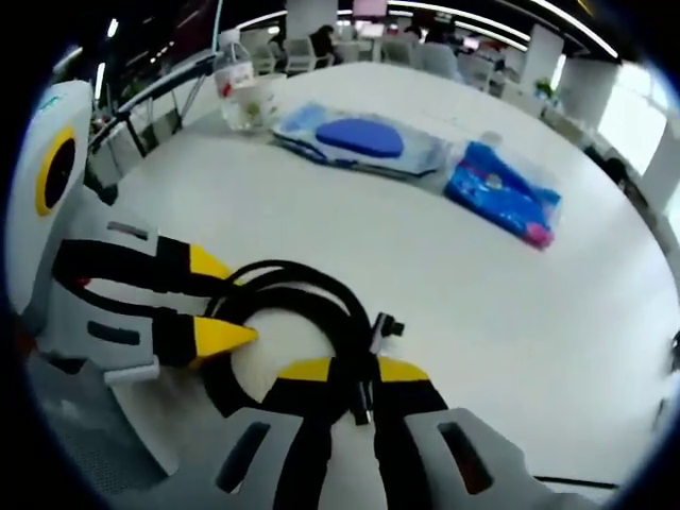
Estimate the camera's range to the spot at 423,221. 18.4 centimeters
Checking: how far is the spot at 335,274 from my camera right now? 15.5 centimeters
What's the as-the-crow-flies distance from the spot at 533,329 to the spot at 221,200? 30.9 centimeters
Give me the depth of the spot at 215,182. 21.4 centimeters
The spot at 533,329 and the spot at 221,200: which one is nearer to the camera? The spot at 533,329
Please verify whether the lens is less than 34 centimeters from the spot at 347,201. Yes
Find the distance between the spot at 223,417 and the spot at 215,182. 23.3 centimeters
